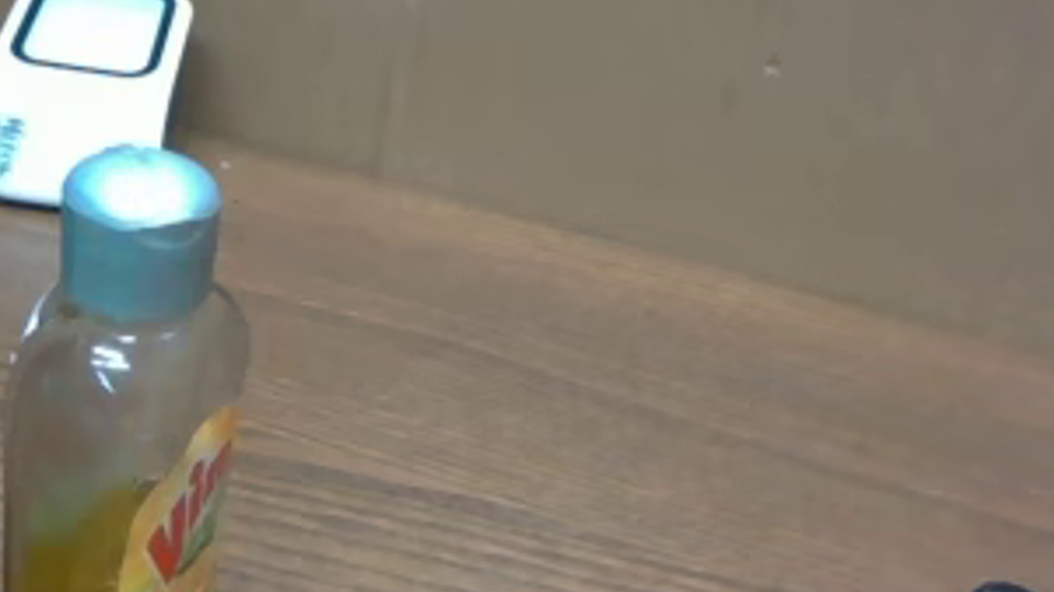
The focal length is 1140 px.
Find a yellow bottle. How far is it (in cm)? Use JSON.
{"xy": [138, 334], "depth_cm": 22.3}
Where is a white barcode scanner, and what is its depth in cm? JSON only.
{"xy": [82, 64], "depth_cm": 55.1}
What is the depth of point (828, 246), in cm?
60.8
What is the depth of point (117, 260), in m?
0.217
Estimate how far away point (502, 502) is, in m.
0.412
